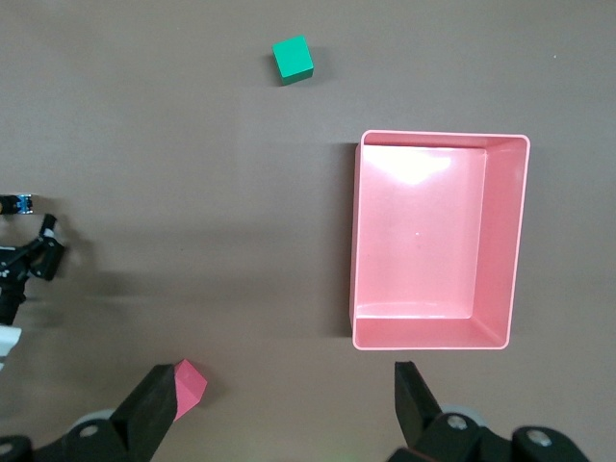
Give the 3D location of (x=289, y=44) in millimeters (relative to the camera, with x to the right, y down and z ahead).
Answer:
(-31, -272, 536)

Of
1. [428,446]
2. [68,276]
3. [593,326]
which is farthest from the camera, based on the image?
[593,326]

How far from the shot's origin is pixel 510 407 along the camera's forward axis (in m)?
0.689

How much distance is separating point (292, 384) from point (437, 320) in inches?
11.10

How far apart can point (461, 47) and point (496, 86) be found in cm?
8.4

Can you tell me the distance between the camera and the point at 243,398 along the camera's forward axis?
0.670m

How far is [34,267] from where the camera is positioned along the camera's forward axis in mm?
529

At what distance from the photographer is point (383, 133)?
518mm

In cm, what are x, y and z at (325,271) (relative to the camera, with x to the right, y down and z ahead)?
(2.6, 6.7, 63.8)

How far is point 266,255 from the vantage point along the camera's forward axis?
630 millimetres

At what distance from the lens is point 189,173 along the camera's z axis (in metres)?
0.605

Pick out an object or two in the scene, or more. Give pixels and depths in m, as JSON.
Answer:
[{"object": "red cube", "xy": [189, 385], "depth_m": 0.611}, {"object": "green cube", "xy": [292, 60], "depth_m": 0.540}]

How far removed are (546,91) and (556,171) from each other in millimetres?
133

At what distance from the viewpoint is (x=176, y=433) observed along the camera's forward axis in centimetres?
67.7

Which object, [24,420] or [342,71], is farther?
[24,420]

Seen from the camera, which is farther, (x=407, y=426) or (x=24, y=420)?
(x=24, y=420)

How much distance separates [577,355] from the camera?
677 mm

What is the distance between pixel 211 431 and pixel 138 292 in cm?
29.0
